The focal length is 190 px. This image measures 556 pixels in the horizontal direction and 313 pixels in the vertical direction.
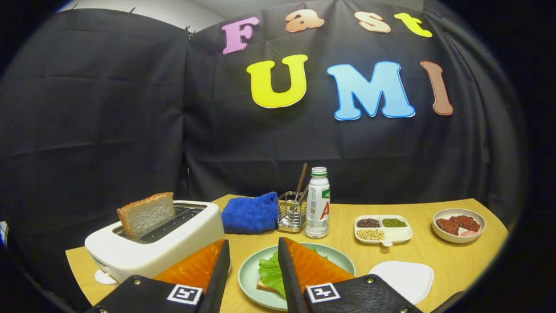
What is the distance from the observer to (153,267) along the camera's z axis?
0.114m

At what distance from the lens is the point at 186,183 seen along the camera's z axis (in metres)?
1.046

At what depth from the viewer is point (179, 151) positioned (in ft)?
3.288

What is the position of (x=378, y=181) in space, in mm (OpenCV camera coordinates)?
(429, 110, 704)

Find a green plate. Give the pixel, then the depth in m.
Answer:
(251,279), 0.256 m

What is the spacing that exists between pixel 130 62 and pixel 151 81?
20.5 centimetres

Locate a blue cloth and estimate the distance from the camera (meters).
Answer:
(251, 214), 0.487 meters

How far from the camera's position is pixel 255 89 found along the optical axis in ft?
2.815

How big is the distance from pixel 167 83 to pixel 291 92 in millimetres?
730

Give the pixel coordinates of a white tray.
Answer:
(401,279)

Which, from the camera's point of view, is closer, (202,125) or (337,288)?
(337,288)

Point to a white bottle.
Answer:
(317, 204)

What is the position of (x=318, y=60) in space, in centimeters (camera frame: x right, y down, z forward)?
(20.0, -51.6, 75.1)

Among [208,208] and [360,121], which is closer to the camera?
[208,208]

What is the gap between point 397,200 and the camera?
67.9cm

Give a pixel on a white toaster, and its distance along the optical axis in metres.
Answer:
(154, 242), 0.147 metres

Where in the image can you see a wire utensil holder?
(291, 211)

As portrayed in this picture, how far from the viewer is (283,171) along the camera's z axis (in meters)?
0.841

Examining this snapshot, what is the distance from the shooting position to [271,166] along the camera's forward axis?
85.9cm

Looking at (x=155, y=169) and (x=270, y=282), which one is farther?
(x=155, y=169)

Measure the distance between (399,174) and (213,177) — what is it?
925 millimetres

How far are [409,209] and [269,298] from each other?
1.830ft

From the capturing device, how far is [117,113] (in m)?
0.625
